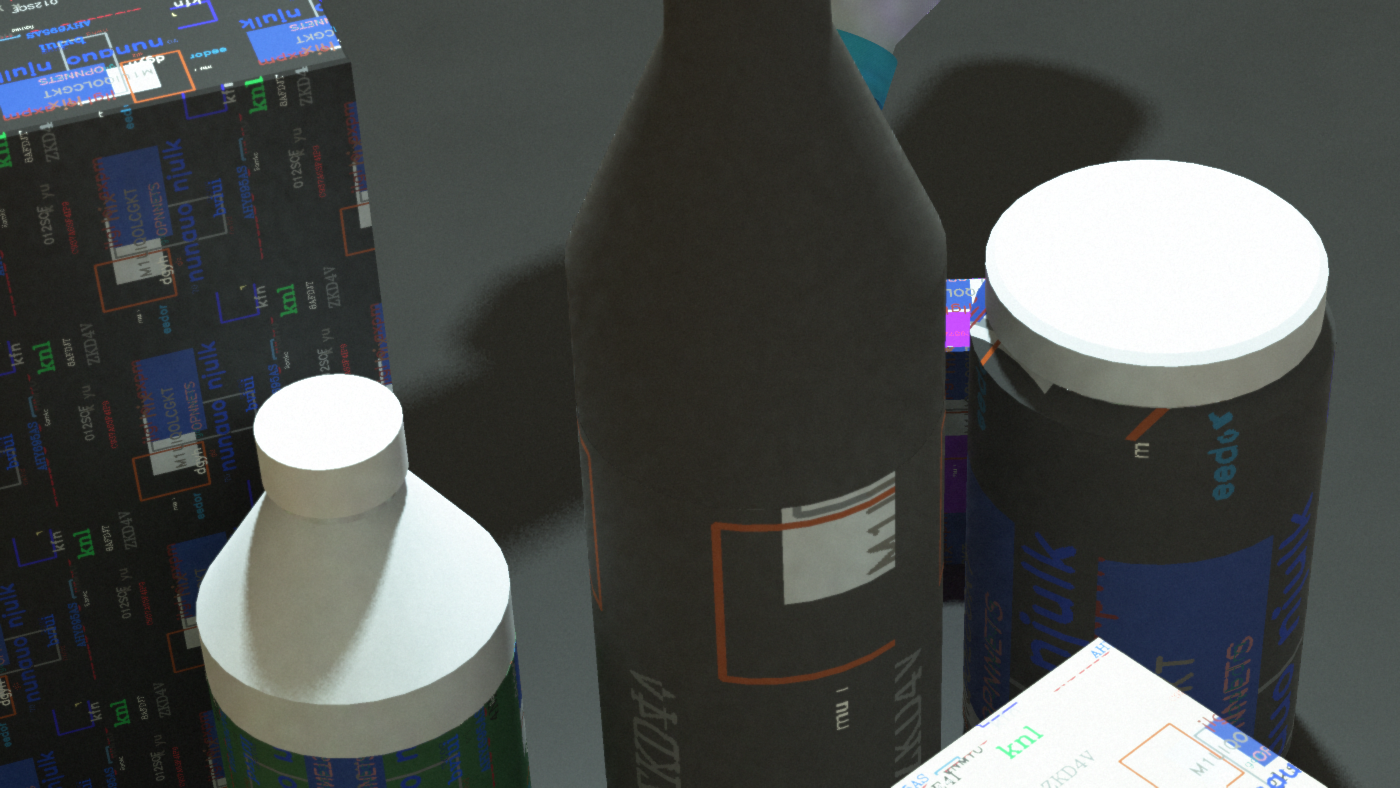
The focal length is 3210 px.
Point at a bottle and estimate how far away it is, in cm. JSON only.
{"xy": [358, 614], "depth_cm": 65.0}
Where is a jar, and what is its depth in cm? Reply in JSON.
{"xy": [1147, 438], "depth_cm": 67.9}
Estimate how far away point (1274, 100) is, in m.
0.998
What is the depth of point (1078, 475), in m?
0.691
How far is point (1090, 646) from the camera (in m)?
0.644
